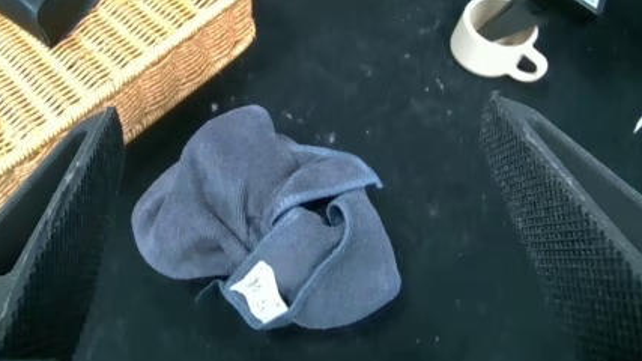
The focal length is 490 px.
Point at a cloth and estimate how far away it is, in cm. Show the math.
Location: (265, 220)
Edge pixels: (173, 164), (395, 295)
Size in pixels = sqrt((395 - 173)^2 + (295 - 164)^2) = 258 px
Real size: about 14.9 cm
Distance = focal length * real size / size in pixels = 490 * 14.9 / 258 = 28.3 cm
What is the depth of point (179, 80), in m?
0.357
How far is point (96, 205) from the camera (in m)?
0.103
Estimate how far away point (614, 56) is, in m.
0.394
